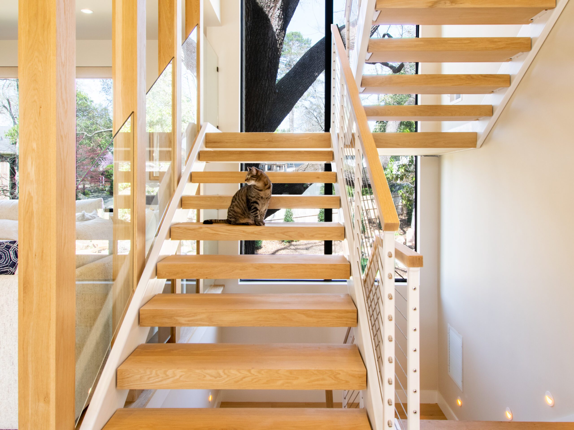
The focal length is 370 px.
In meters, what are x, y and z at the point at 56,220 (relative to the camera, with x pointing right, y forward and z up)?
(-0.86, 1.37, -0.02)

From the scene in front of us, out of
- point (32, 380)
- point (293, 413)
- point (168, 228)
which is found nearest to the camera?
point (32, 380)

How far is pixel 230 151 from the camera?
332 centimetres

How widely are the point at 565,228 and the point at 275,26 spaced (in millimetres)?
3946

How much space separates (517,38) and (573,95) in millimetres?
574

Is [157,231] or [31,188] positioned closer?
[31,188]

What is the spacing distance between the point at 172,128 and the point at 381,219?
75.4 inches

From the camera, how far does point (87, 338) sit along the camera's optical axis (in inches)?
63.2

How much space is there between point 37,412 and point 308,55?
4.51m

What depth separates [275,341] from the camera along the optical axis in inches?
187

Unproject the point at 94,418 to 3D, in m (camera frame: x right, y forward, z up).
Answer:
(-0.79, 1.52, -0.84)

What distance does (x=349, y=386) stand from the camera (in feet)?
5.54

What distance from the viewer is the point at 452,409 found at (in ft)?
14.1

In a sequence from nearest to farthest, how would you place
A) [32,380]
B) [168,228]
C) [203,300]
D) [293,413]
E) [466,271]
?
[32,380] → [293,413] → [203,300] → [168,228] → [466,271]

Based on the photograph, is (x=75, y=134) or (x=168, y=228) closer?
(x=75, y=134)

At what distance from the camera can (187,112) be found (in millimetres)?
3174

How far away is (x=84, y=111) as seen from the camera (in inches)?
161

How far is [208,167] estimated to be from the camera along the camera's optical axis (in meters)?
4.18

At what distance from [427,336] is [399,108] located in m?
3.16

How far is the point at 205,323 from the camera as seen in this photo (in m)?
1.98

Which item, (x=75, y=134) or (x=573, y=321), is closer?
(x=75, y=134)

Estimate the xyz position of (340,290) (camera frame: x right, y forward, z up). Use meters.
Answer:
(0.68, 4.66, -0.96)

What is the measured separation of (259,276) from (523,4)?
2.29 m
